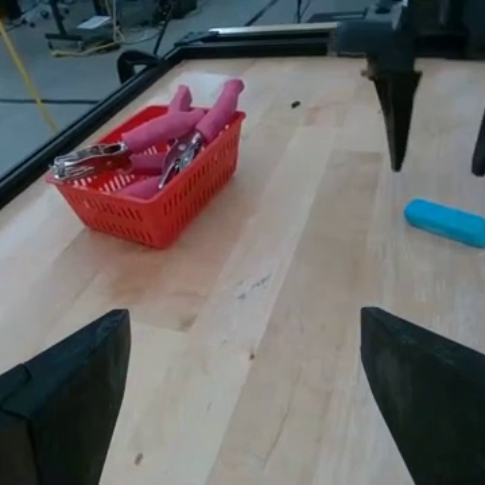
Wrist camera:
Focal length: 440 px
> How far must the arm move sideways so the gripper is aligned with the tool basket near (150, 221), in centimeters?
4.8 cm to the left.
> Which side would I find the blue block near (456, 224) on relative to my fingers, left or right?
Confirmed: right.
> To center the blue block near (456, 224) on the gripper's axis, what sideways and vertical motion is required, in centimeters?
You'd move 16.6 cm to the right and 3.2 cm down.
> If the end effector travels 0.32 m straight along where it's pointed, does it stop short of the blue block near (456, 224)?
nope
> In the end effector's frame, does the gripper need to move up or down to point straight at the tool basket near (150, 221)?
You'd move down.
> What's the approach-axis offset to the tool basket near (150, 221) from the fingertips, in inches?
8.5 in or so.
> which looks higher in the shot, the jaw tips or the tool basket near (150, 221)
In the shot, the tool basket near (150, 221) appears higher than the jaw tips.
